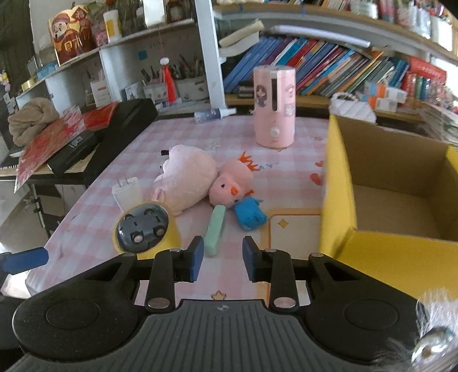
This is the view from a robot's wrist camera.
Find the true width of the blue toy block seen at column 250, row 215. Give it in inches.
1.3 in

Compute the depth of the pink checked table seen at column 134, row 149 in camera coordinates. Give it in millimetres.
512 mm

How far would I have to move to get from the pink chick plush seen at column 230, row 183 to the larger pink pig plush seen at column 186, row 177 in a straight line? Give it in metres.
0.061 m

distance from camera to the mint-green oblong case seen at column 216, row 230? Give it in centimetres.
25.7 cm

